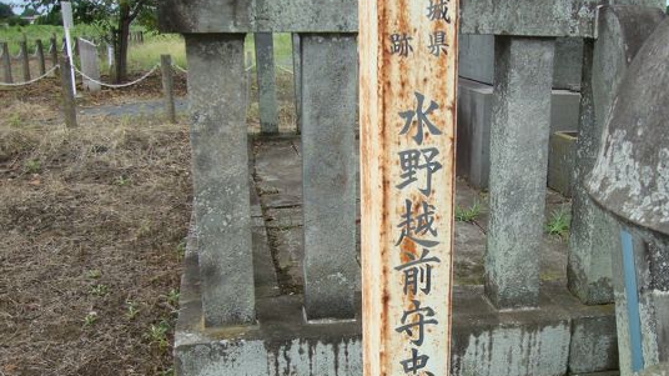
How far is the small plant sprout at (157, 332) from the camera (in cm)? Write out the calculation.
Opposite edges: (160, 320), (160, 348)
True size ≈ 15.2 cm
Apparent size = 348 - 320 = 28 px
Focal length ≈ 710 px
Distance = focal length · true size / apparent size = 710 · 15.2 / 28 = 385.4 cm
